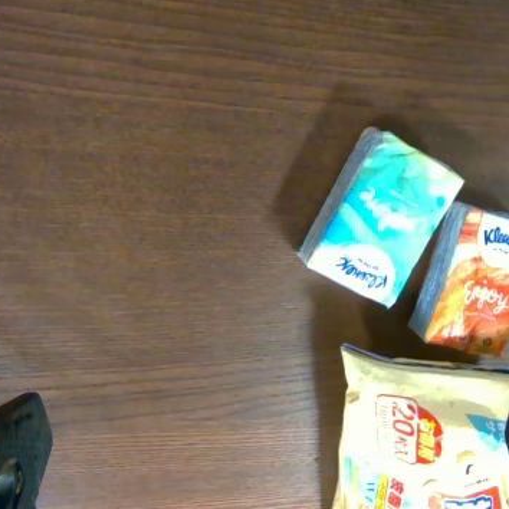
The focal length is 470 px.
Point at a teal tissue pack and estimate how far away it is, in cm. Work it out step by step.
Position in the image: (397, 186)
Endpoints: (344, 285), (417, 149)
Size in pixels = sqrt((417 - 344)**2 + (285 - 149)**2) = 154 px
Physical size ~ 7.3 cm
Distance from the camera = focal length * physical size / size in pixels = 470 * 7.3 / 154 = 22.3 cm
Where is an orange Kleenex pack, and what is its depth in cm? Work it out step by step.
Position in the image: (489, 249)
Endpoints: (457, 347), (501, 213)
Size in pixels = sqrt((501 - 457)**2 + (347 - 213)**2) = 141 px
Physical size ~ 7.3 cm
Distance from the camera = focal length * physical size / size in pixels = 470 * 7.3 / 141 = 24.3 cm
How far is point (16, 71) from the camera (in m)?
0.207
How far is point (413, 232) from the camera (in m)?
0.230
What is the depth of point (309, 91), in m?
0.232
